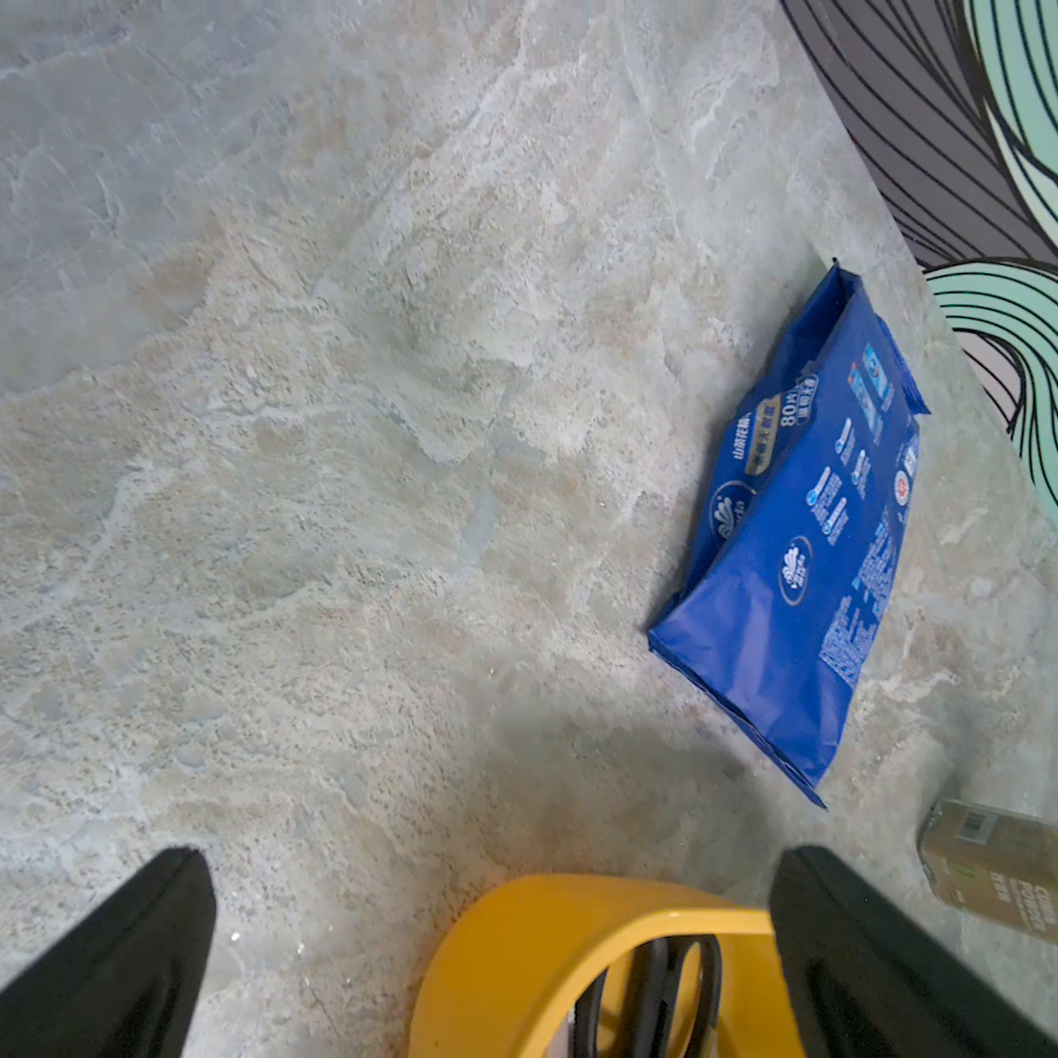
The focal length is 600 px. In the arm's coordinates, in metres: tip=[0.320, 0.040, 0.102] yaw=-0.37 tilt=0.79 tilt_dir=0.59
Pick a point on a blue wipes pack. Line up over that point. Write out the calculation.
Blue wipes pack: at (765, 627)
Where the gripper would land: (330, 767)
Offset right in the picture ≈ 0.172 m
Offset up in the picture ≈ 0.039 m
Picture right, in the arm's axes = (cos(yaw), sin(yaw)) = (cos(-0.37), sin(-0.37)) = (0.932, -0.362)
Picture up, in the arm's axes = (-sin(yaw), cos(yaw)) = (0.362, 0.932)
Move = offset right × picture right + offset up × picture up = 0.172 × (0.932, -0.362) + 0.039 × (0.362, 0.932) = (0.174, -0.026) m
Target = tip + move = (0.320, 0.040) + (0.174, -0.026) = (0.494, 0.014) m
Distance to move = √(0.174² + (-0.026)²) = 0.176 m
Lined up before the move (within 0.02 m)? 0.176 ≥ 0.02, so no
